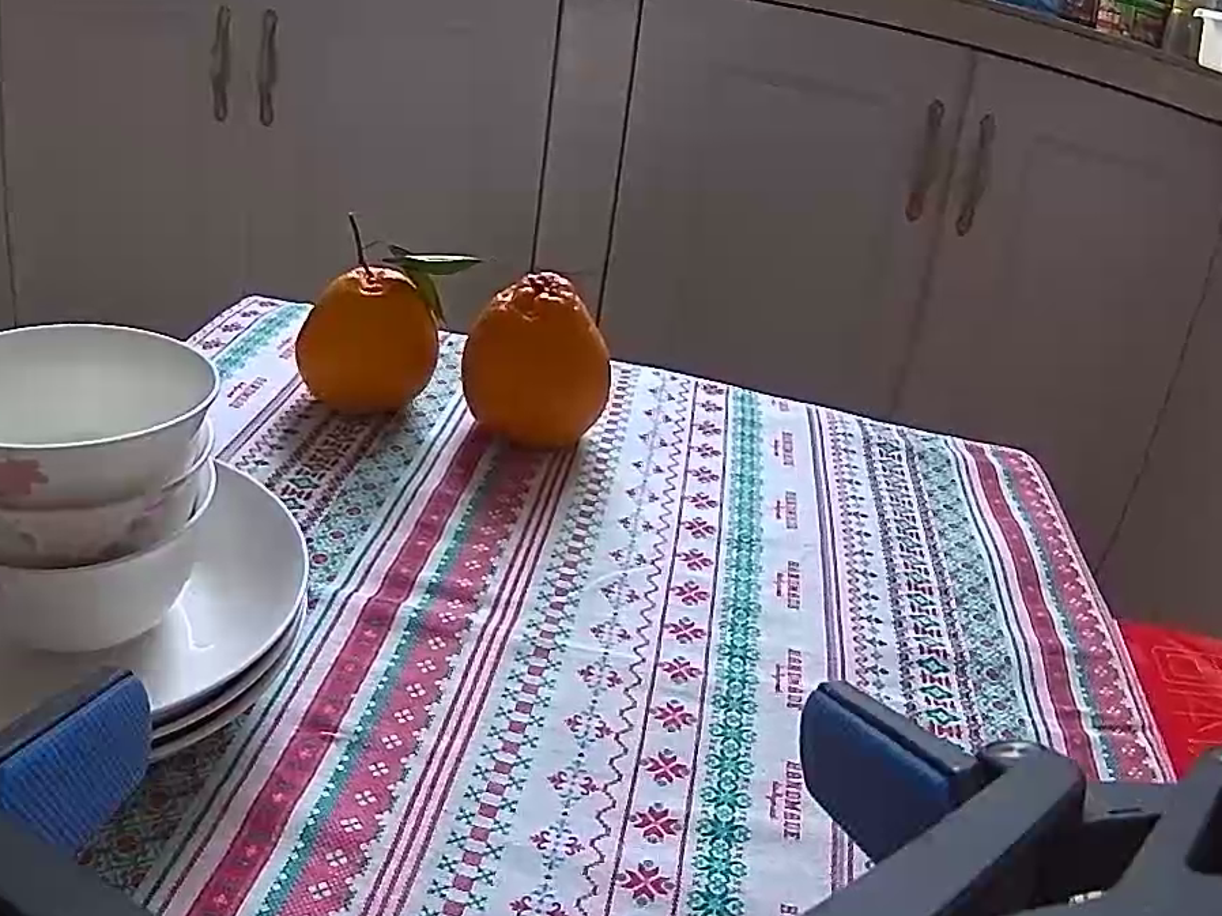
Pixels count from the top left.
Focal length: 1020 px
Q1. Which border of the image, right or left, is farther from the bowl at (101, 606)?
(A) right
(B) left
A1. (A) right

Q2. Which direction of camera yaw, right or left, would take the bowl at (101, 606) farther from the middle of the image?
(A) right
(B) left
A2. (A) right

